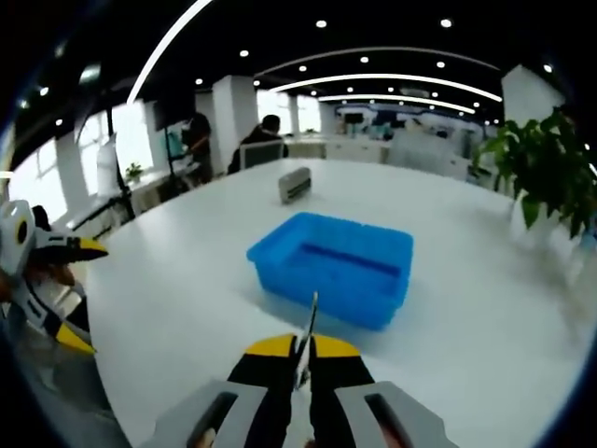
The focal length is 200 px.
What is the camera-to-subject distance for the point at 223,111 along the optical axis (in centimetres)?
307.0

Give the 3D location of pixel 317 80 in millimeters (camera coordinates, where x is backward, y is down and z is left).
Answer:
(-3633, -3790, -401)

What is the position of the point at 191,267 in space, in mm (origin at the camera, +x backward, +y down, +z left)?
(-286, 48, 178)

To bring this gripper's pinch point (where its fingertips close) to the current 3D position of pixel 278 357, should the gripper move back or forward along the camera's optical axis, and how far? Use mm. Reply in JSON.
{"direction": "back", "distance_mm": 50}

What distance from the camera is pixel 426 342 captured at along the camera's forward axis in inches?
5.88

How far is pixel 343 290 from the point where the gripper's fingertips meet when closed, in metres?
0.055

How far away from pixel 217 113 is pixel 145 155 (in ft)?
5.493

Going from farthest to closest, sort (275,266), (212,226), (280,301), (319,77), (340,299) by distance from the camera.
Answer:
(319,77)
(212,226)
(280,301)
(275,266)
(340,299)

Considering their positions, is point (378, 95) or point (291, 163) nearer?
point (291, 163)

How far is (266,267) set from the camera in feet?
0.679

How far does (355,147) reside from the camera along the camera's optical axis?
230.6 centimetres

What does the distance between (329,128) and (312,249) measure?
249.20 inches

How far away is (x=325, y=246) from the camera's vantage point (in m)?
0.293

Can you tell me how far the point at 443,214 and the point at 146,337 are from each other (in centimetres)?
60.6

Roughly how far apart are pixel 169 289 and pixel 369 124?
18.595ft

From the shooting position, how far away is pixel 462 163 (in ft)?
5.069

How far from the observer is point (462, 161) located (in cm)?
153.9

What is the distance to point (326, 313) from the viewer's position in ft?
0.652

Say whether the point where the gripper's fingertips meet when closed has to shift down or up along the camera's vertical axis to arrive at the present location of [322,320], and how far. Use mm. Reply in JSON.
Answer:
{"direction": "down", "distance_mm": 25}

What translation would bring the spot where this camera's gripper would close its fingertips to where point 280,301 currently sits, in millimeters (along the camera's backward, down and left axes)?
(-96, 12, 28)

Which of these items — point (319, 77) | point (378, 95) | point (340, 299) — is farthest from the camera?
point (378, 95)

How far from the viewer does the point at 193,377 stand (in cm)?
13.4

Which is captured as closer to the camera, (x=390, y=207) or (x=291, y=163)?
(x=390, y=207)

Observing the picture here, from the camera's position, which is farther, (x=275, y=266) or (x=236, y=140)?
(x=236, y=140)

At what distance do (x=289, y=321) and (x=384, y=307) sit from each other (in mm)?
99

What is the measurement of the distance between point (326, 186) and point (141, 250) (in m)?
0.542

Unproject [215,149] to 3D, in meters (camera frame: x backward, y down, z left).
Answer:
(-3.626, -1.882, 1.830)
